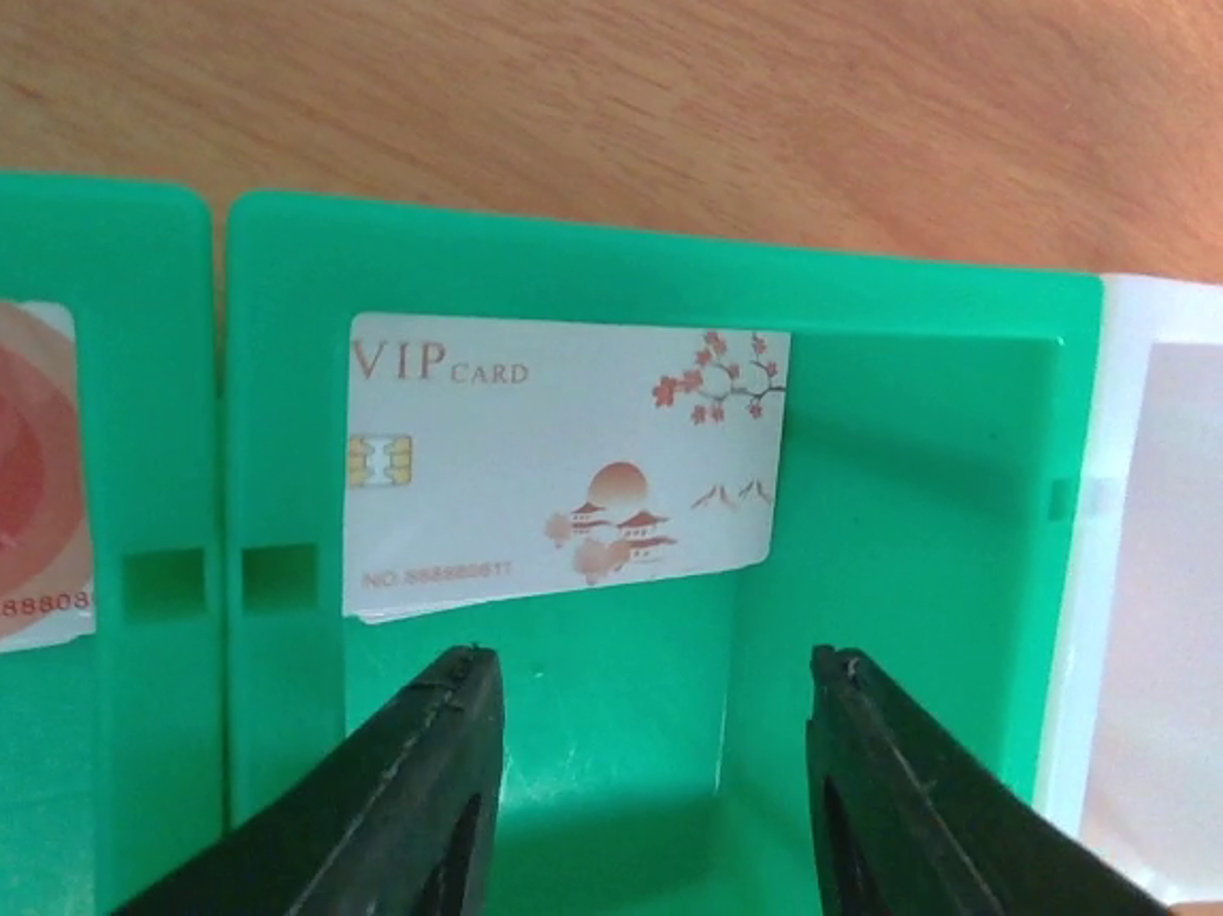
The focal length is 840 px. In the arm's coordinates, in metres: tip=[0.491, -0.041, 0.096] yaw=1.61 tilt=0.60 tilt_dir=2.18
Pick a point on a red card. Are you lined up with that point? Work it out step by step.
Red card: at (18, 467)
Where the gripper would land if it went straight down: (475, 534)
Gap right in the image ~ -0.067 m
Gap up in the image ~ 0.019 m
Image right, in the arm's axes = (cos(yaw), sin(yaw)) = (cos(1.61), sin(1.61)) = (-0.039, 0.999)
Image up, in the arm's axes = (-sin(yaw), cos(yaw)) = (-0.999, -0.039)
Move = gap right * image right + gap up * image up = -0.067 * (-0.039, 0.999) + 0.019 * (-0.999, -0.039) = (-0.016, -0.068) m
Target = tip + move = (0.491, -0.041) + (-0.016, -0.068) = (0.475, -0.109) m
Distance to move = sqrt((-0.016)**2 + (-0.068)**2) = 0.070 m
Lined up (within 0.02 m)? 0.070 >= 0.02, so no
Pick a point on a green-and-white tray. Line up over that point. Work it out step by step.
Green-and-white tray: at (934, 535)
Where the gripper would land if it went straight down: (475, 534)
Gap right in the image ~ 0.068 m
Gap up in the image ~ 0.003 m
Image right, in the arm's axes = (cos(yaw), sin(yaw)) = (cos(1.61), sin(1.61)) = (-0.039, 0.999)
Image up, in the arm's axes = (-sin(yaw), cos(yaw)) = (-0.999, -0.039)
Move = gap right * image right + gap up * image up = 0.068 * (-0.039, 0.999) + 0.003 * (-0.999, -0.039) = (-0.006, 0.068) m
Target = tip + move = (0.491, -0.041) + (-0.006, 0.068) = (0.485, 0.027) m
Distance to move = sqrt((-0.006)**2 + 0.068**2) = 0.068 m
Lined up to begin with (within 0.02 m)? 0.068 >= 0.02, so no
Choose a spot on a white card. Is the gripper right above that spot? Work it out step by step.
White card: at (561, 456)
Where the gripper would land if it went straight down: (475, 534)
Gap right in the image ~ 0.017 m
Gap up in the image ~ 0.013 m
Image right, in the arm's axes = (cos(yaw), sin(yaw)) = (cos(1.61), sin(1.61)) = (-0.039, 0.999)
Image up, in the arm's axes = (-sin(yaw), cos(yaw)) = (-0.999, -0.039)
Move = gap right * image right + gap up * image up = 0.017 * (-0.039, 0.999) + 0.013 * (-0.999, -0.039) = (-0.014, 0.016) m
Target = tip + move = (0.491, -0.041) + (-0.014, 0.016) = (0.477, -0.025) m
Distance to move = sqrt((-0.014)**2 + 0.016**2) = 0.021 m
Lined up (within 0.02 m)? 0.021 >= 0.02, so no
